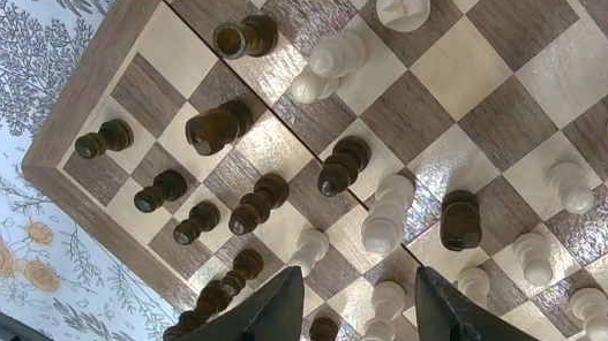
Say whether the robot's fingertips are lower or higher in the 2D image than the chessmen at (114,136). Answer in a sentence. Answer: The robot's fingertips are lower in the 2D image.
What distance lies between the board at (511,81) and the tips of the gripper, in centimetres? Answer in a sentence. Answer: The board at (511,81) is located 10.4 centimetres from the end effector's fingertips.
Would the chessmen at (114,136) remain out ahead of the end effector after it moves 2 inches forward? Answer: Yes.
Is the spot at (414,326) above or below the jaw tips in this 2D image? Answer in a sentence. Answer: In the 2D image, the spot at (414,326) is below the jaw tips.
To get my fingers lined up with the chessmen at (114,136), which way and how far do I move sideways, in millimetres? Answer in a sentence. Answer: To line the gripper up with the chessmen at (114,136), it needs to move 120 millimetres left.
